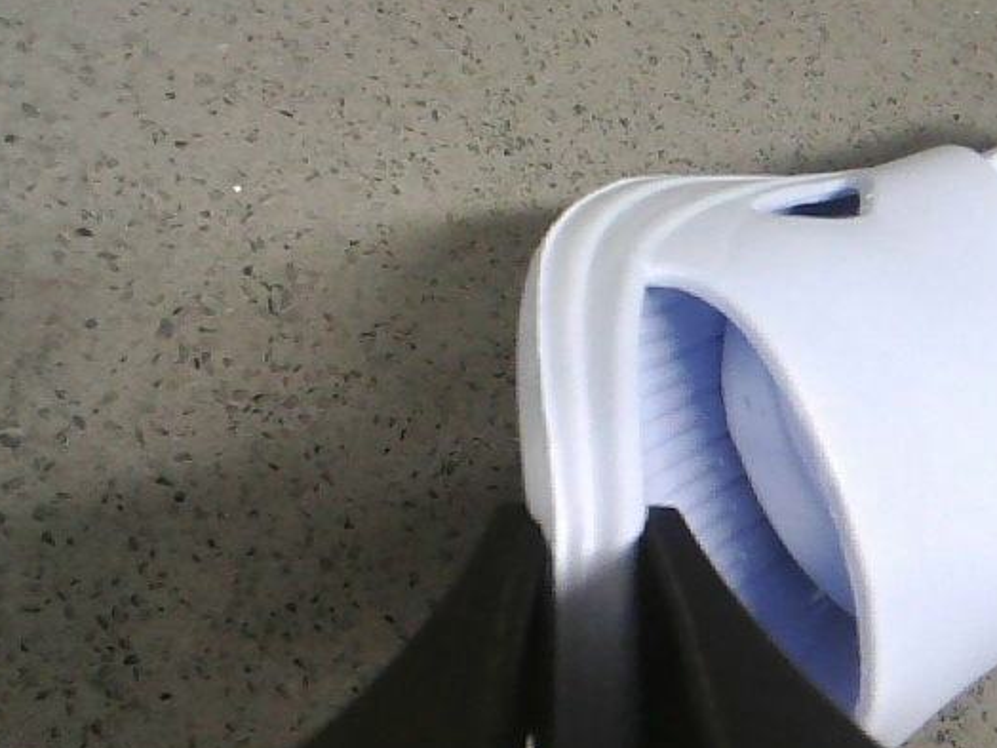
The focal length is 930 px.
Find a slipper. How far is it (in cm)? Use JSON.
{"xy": [902, 383], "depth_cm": 15.5}
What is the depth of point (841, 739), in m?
0.07
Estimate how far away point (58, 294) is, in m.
0.19
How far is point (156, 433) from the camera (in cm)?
18.6
